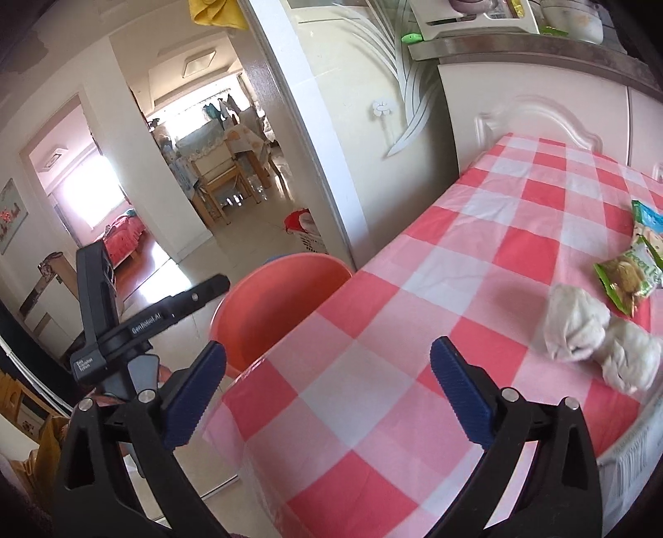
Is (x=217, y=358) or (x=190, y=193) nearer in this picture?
(x=217, y=358)

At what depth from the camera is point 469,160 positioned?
18.45 inches

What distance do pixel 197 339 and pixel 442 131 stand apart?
1407 mm

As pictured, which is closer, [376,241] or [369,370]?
[369,370]

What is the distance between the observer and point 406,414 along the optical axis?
12.6 centimetres

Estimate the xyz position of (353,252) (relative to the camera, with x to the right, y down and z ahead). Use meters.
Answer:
(0.050, -0.035, 0.494)

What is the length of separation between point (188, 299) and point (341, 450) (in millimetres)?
153

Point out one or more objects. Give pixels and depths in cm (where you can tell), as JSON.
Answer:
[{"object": "crumpled white tissue", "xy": [597, 335]}, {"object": "table", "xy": [373, 373], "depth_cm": 15.5}]

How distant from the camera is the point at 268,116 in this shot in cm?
49.1

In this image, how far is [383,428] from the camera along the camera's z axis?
12.5cm

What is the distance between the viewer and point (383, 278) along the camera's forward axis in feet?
0.70

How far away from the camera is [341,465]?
0.379 feet

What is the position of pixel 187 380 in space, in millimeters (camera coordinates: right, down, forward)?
(-50, 40, 75)

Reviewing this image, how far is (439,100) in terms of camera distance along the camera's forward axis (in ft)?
1.66

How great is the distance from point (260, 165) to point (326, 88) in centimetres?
230.1

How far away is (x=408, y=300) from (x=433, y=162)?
0.55m

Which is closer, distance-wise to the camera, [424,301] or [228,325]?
[424,301]

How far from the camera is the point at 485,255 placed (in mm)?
184
